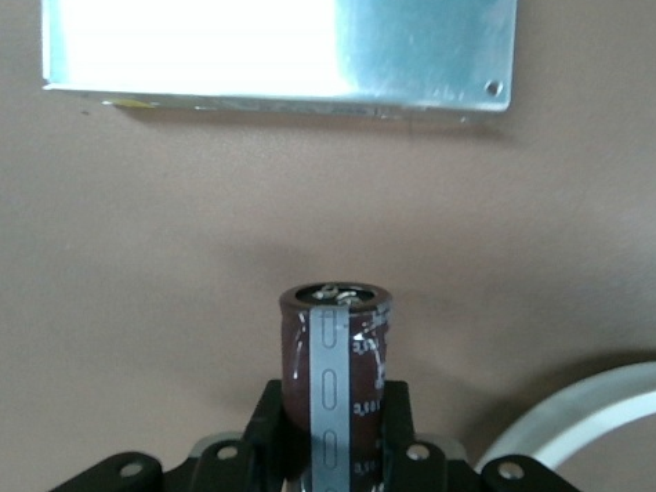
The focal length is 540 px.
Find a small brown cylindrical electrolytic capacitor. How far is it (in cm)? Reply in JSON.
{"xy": [334, 322], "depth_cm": 13.2}
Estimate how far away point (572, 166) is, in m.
0.186
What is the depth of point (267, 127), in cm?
18.6
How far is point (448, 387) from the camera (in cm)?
19.5
